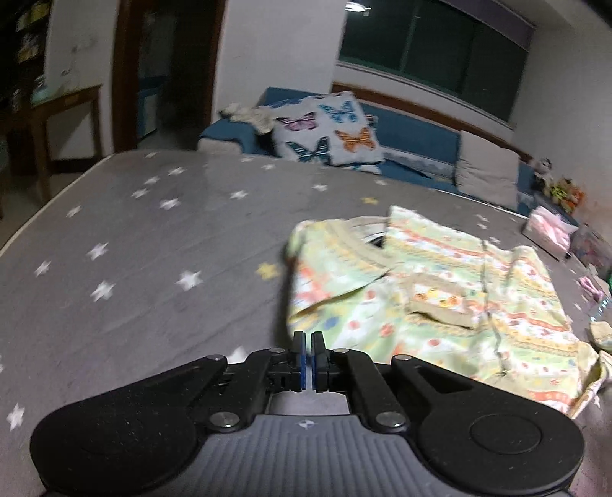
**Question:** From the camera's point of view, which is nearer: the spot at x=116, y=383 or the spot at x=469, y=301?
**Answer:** The spot at x=116, y=383

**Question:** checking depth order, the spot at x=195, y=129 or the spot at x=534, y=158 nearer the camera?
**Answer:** The spot at x=534, y=158

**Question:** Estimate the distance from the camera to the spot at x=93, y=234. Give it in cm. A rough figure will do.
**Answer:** Roughly 28 cm

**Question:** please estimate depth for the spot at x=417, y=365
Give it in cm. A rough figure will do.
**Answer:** Roughly 9 cm

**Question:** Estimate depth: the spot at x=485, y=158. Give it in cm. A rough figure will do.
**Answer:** Roughly 166 cm

